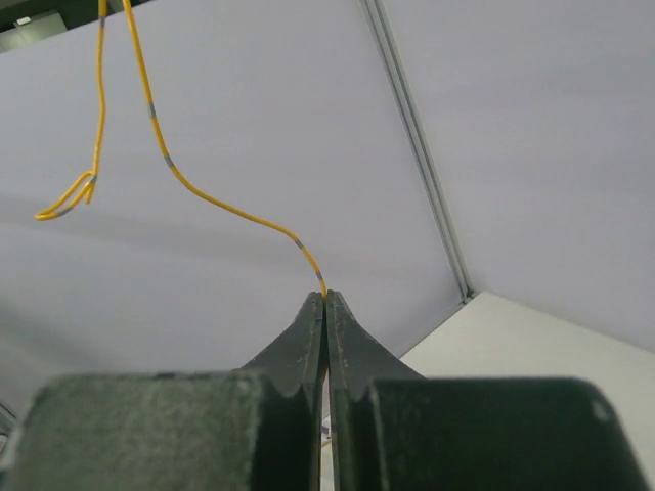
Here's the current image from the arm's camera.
Prompt: When you look at this picture and think about how far things are from the camera, which would you say is nearer, pixel x=49, y=206 or pixel x=245, y=344?
Response: pixel x=49, y=206

Prompt: What is the distance between the camera and pixel x=501, y=405? No need to be exact. Spell it out.
Response: thirty-two millimetres

Prompt: For this image, determine the depth of pixel x=586, y=146. No need to be exact. Spell it out.
Response: six hundred fifty-eight millimetres

Prompt: Is pixel x=594, y=269 farther from the camera than pixel x=455, y=300? Write 1 for yes and 0 for no.
Response: 0

Prompt: What's the camera depth reading for pixel x=503, y=118? No need to be exact. Spell it out.
Response: seven hundred sixty-six millimetres

